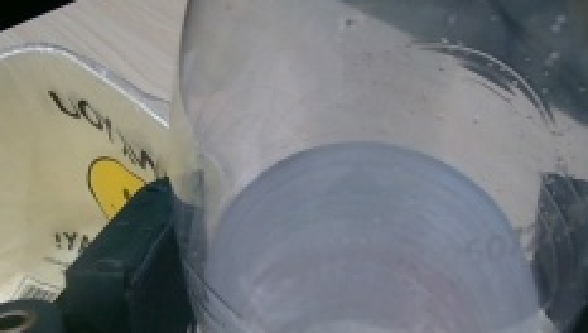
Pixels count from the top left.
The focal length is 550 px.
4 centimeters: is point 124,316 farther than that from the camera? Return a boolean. true
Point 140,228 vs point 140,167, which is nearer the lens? point 140,228
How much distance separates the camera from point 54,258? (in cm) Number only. 36.0
